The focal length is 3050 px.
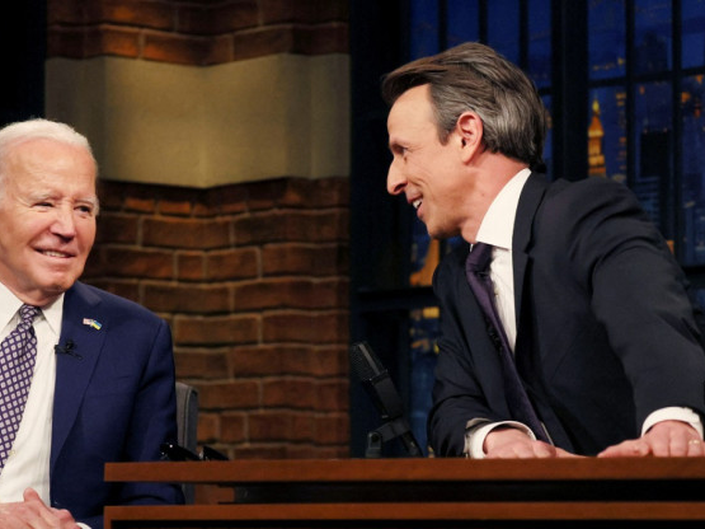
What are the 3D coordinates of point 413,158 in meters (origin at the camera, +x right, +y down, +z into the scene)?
(0.11, -0.19, 5.35)

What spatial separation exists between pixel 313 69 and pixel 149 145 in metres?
0.58

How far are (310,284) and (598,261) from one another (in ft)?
16.0

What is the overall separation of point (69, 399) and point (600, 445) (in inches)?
40.8

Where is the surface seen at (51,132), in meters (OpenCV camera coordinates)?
(-0.56, -0.24, 5.63)

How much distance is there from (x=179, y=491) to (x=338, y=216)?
4229mm

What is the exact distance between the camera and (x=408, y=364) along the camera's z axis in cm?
971

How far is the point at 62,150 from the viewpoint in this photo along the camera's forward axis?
18.3 feet

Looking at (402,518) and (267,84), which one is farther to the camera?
(267,84)

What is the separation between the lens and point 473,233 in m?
5.33

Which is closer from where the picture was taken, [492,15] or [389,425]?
[389,425]

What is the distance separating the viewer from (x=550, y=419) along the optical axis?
4951 mm

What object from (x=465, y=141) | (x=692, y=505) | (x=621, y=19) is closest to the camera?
(x=692, y=505)

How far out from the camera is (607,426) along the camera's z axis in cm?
488

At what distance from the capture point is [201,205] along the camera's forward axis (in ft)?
32.8

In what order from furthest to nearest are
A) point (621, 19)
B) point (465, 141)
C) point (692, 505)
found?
point (621, 19) > point (465, 141) > point (692, 505)

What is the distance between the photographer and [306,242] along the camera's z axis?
9.62 metres

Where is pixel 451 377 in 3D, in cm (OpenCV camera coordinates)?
(17, 20, 531)

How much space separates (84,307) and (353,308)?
3.93 meters

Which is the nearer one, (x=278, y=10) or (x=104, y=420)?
(x=104, y=420)

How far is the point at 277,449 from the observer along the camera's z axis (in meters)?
9.60

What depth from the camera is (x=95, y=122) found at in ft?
31.4

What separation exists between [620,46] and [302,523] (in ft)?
18.4
